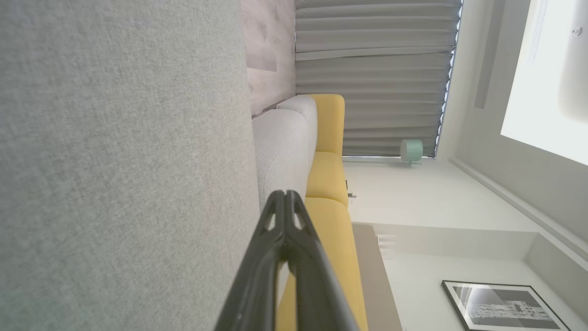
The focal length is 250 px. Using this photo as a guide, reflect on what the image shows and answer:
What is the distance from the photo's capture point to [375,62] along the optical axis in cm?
330.4

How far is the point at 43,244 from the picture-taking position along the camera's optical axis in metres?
0.09

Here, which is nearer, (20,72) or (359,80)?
(20,72)

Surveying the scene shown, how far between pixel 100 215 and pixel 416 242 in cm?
224.5

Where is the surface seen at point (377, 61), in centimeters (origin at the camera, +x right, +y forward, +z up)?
(108.4, 330.3, 134.1)

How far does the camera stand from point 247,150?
358mm

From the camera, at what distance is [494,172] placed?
107.30 inches

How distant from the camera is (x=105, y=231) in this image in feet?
0.39

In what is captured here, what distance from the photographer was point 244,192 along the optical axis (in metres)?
0.34

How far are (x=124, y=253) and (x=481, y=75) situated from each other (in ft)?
12.83

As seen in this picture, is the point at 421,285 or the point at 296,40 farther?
the point at 296,40

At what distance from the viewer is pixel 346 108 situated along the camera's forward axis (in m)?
3.53

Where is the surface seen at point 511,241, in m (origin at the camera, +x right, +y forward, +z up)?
(1.689, 1.899, -0.587)

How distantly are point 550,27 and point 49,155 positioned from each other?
3.47 m

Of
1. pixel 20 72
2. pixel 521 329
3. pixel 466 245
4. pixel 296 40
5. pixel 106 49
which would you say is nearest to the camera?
pixel 20 72

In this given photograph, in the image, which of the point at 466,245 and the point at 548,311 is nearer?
the point at 548,311

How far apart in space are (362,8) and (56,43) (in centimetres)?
368.0

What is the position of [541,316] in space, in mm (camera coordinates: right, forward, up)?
(1522, 1436, -924)

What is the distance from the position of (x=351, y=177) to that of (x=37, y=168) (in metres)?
2.94

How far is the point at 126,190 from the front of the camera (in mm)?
132

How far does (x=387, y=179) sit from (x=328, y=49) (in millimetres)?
1838

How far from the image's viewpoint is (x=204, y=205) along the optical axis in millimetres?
222

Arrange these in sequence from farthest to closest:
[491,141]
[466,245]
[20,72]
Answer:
[491,141]
[466,245]
[20,72]
